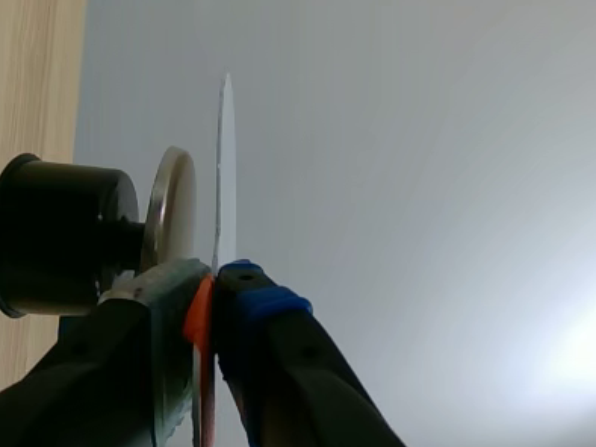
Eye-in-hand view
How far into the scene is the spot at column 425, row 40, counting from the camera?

It's 103.0 centimetres away.

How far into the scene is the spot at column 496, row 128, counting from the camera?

It's 116.3 centimetres away.

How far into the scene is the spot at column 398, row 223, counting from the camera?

It's 135.6 centimetres away.

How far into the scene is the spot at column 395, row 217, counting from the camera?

It's 134.3 centimetres away.

